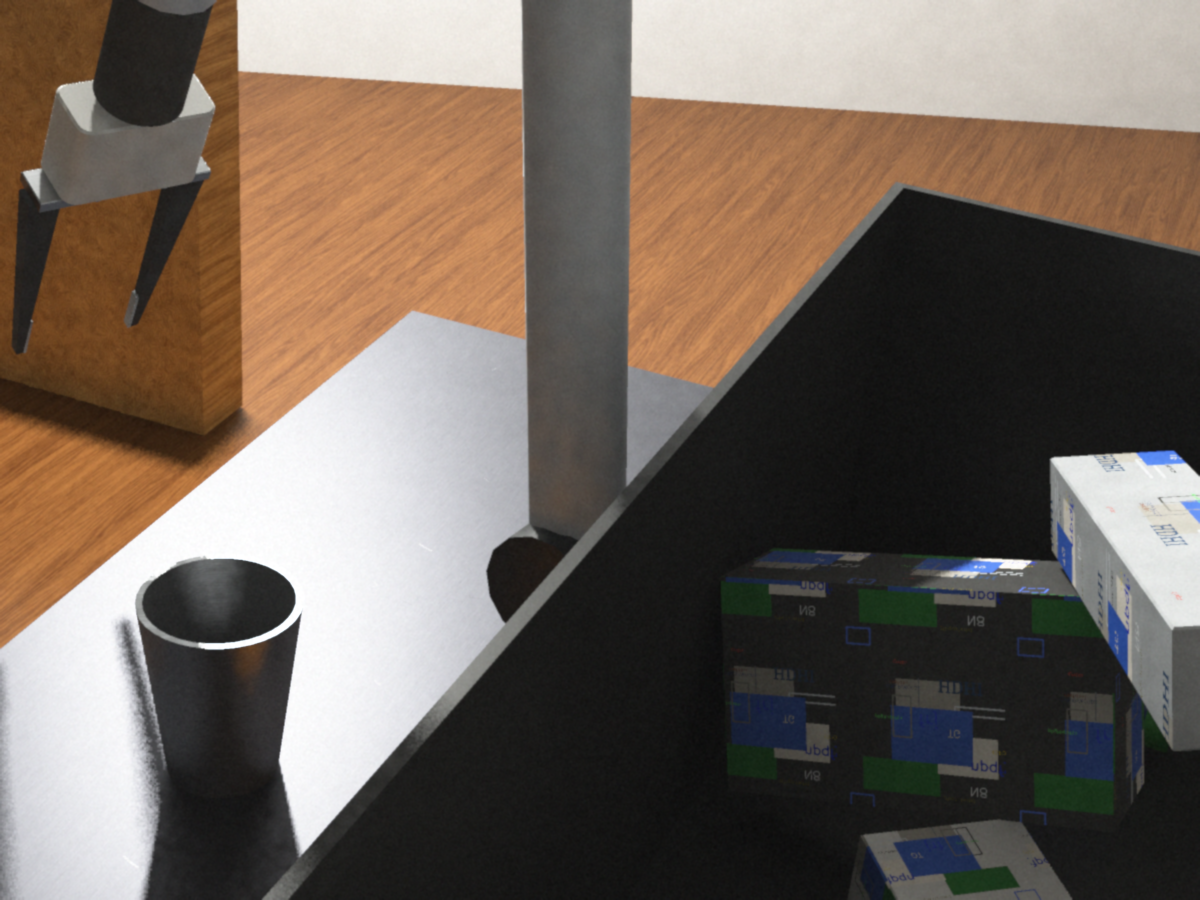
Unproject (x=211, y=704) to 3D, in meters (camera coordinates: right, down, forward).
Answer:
(-0.161, 0.105, 0.767)

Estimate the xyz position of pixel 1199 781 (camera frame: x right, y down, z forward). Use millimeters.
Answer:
(279, 154, 863)

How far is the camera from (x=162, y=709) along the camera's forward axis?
781 millimetres

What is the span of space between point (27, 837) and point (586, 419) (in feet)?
0.950

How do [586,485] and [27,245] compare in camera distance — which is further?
[27,245]

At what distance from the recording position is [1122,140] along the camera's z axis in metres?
3.731

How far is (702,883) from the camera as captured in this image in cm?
77.5

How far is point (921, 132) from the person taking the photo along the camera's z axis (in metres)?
3.670

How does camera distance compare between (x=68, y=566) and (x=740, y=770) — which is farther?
(x=68, y=566)

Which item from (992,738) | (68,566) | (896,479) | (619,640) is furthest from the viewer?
(68,566)

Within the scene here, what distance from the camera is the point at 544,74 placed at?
27.49 inches

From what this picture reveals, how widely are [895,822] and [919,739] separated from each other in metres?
0.105

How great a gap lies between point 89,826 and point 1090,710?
0.411m

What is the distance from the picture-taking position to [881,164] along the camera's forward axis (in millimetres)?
3493

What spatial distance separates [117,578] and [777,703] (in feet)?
1.205

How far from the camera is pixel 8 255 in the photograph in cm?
238.6

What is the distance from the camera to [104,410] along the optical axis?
2439 mm

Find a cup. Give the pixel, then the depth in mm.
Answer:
(220, 684), 760 mm
